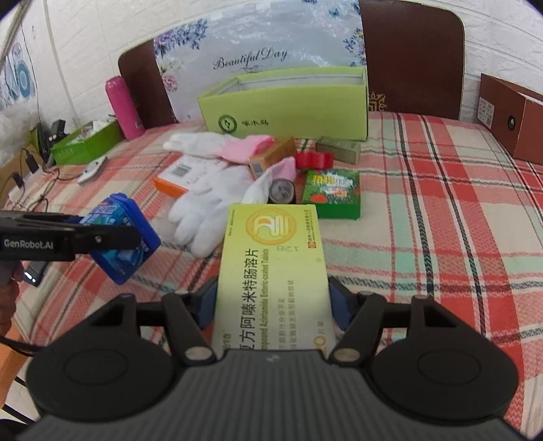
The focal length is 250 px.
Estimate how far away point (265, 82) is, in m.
0.482
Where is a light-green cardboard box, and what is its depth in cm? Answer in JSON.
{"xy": [314, 103], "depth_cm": 33.8}
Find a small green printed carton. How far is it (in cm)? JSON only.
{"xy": [334, 190], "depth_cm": 25.9}
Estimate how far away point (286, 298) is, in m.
0.127
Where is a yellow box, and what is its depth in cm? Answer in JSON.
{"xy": [272, 293], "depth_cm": 12.9}
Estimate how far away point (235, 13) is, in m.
0.392
